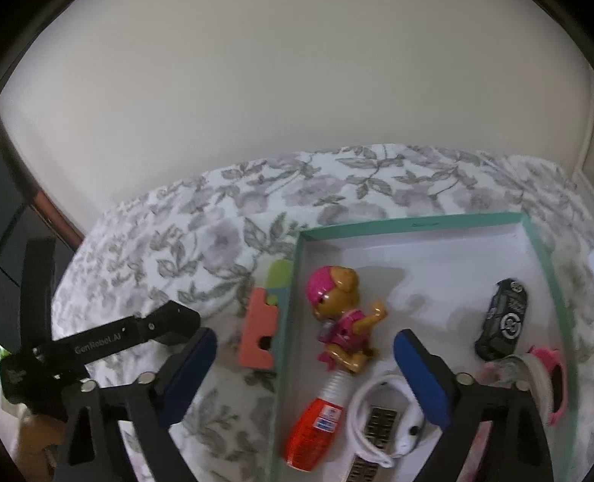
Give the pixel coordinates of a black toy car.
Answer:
(504, 318)

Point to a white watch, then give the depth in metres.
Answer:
(383,417), 0.107 metres

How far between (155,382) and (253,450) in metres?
0.129

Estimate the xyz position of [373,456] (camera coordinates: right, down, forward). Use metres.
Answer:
(0.041, 0.114, 0.079)

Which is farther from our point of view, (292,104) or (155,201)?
(155,201)

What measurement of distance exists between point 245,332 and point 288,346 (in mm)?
43

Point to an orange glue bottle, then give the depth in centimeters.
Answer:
[312,432], 10.9 centimeters

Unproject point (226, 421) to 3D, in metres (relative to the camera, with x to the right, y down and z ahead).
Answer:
(-0.061, 0.148, 0.144)

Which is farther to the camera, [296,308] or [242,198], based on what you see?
[242,198]

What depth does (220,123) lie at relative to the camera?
1.242 ft

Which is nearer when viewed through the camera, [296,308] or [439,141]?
[296,308]

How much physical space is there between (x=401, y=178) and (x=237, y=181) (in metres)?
0.254

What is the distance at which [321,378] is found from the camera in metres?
0.150

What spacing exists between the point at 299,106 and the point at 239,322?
12.63 inches

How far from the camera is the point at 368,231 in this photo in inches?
7.92

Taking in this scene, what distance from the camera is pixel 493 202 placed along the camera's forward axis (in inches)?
7.85

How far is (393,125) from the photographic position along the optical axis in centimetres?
30.7

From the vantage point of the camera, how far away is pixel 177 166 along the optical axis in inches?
18.70

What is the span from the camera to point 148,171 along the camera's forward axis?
0.505 m

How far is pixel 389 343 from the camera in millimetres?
151
